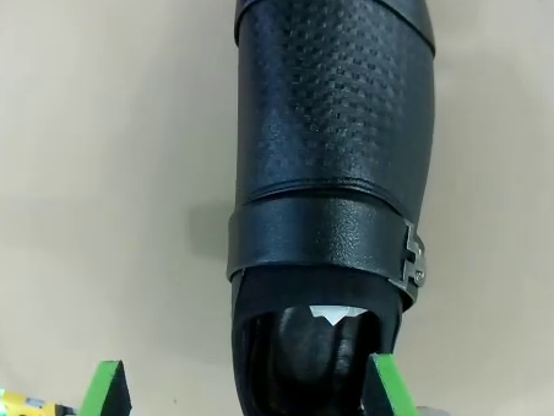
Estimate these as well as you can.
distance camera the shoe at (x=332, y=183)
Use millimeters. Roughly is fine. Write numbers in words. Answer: one hundred forty-two millimetres
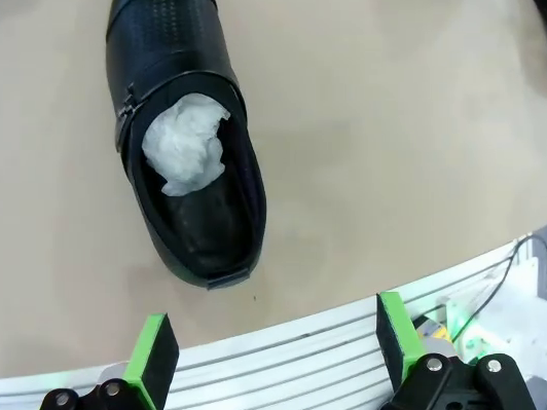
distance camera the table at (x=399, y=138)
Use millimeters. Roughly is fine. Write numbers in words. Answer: three hundred thirty millimetres
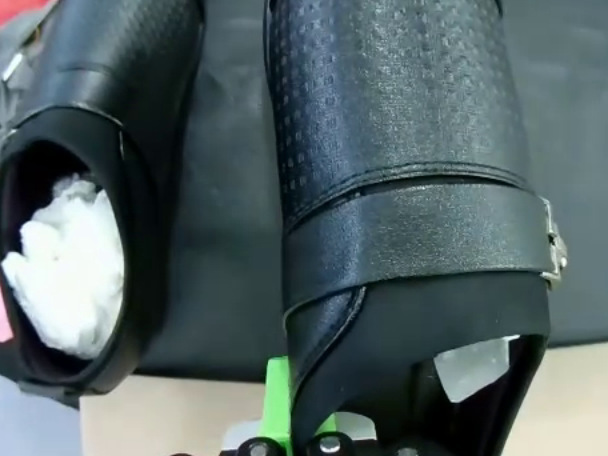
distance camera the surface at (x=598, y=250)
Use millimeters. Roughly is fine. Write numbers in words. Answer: two hundred seventy-three millimetres
